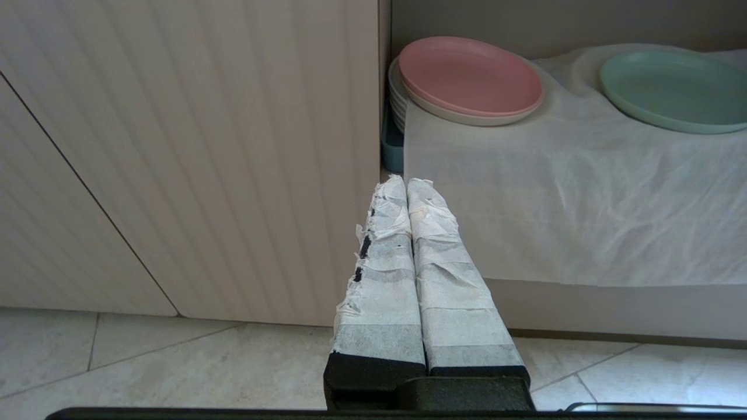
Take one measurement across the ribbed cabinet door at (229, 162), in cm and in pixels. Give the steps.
Real size ≈ 39.0 cm
Edge pixels: (70, 162), (378, 162)
Apparent size = 378 − 70 = 308 px
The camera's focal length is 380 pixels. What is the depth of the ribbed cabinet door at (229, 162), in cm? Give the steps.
Depth = focal length × real size ÷ apparent size = 380 × 39.0 ÷ 308 = 48.1 cm
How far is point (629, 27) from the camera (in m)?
0.67
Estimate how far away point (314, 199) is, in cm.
49.6
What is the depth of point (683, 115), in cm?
48.6
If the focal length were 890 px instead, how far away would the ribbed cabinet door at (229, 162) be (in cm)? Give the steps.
Depth = focal length × real size ÷ apparent size = 890 × 39.0 ÷ 308 = 112.7 cm
